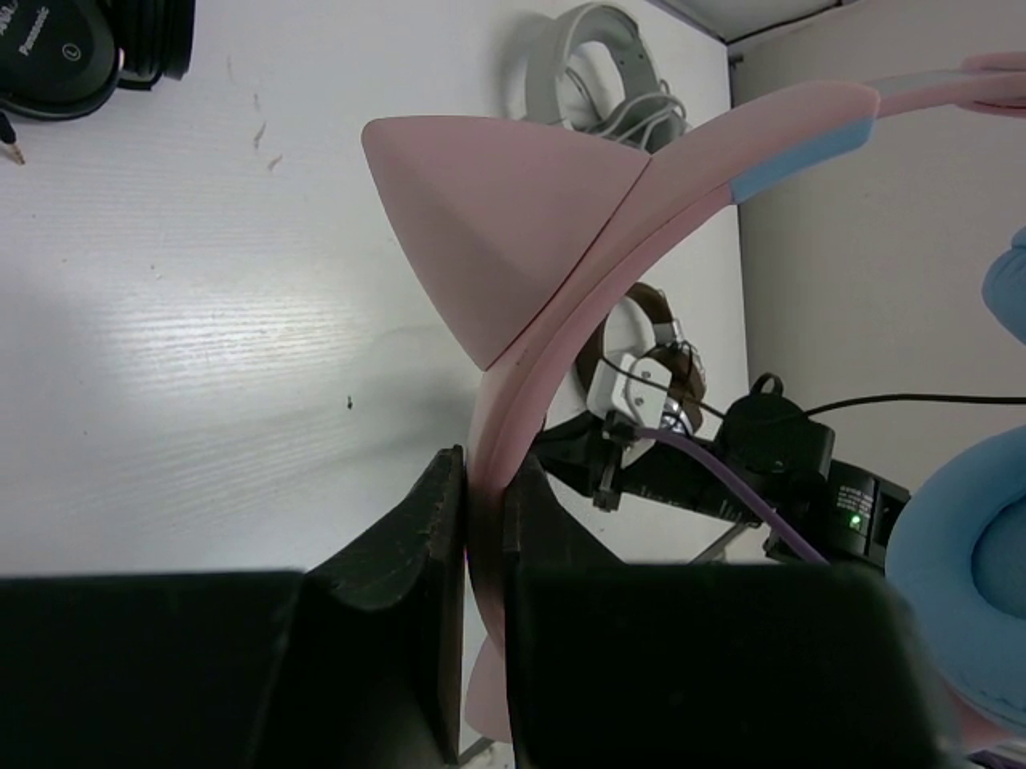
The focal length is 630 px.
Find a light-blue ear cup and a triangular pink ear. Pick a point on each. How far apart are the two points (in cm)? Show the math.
Light-blue ear cup: at (956, 548), depth ≈ 16.2 cm
Triangular pink ear: at (497, 204), depth ≈ 10.5 cm
Offset across the image ≈ 13.8 cm
Depth offset = 16.2 - 10.5 = 5.7 cm
Distance = √(offset across the image² + depth offset²) = √(13.8² + 5.7²) = 14.9 cm
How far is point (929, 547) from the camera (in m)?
0.166
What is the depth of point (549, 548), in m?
0.088
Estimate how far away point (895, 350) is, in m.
0.947
